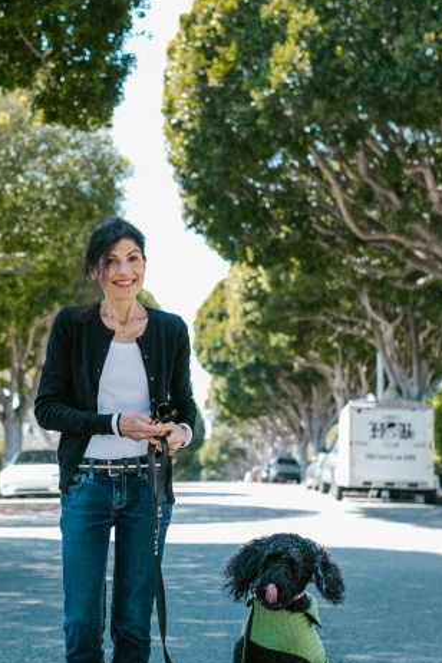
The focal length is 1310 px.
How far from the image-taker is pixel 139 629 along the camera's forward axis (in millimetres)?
4542

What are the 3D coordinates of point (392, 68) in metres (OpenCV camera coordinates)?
(2.81, -4.32, 21.49)

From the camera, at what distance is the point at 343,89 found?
862 inches

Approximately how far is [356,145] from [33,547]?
436 inches

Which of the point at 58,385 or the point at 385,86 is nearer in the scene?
the point at 58,385

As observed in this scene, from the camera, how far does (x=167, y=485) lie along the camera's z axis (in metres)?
4.58

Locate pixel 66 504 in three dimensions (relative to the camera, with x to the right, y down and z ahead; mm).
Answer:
(-533, 597, 4534)

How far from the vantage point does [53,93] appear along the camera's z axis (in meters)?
16.0

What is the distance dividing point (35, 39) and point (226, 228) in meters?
12.7

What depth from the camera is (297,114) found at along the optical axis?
23.1 meters

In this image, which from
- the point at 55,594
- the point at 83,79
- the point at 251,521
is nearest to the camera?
the point at 55,594

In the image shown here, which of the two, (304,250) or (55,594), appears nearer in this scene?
(55,594)

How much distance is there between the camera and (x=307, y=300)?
128 feet

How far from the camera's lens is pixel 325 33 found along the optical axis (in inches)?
870

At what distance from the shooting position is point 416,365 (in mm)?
39381

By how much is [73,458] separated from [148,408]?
1.06 feet

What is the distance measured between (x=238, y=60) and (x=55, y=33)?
405 inches

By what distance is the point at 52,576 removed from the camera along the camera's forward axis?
1208 cm

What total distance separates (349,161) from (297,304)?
1441cm

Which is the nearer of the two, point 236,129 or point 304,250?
point 236,129

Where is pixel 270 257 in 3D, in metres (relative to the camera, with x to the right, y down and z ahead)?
(1.11, -1.66, 29.45)

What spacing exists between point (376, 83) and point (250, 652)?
18169 millimetres

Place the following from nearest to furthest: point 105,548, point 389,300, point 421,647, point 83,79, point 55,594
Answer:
point 105,548 < point 421,647 < point 55,594 < point 83,79 < point 389,300
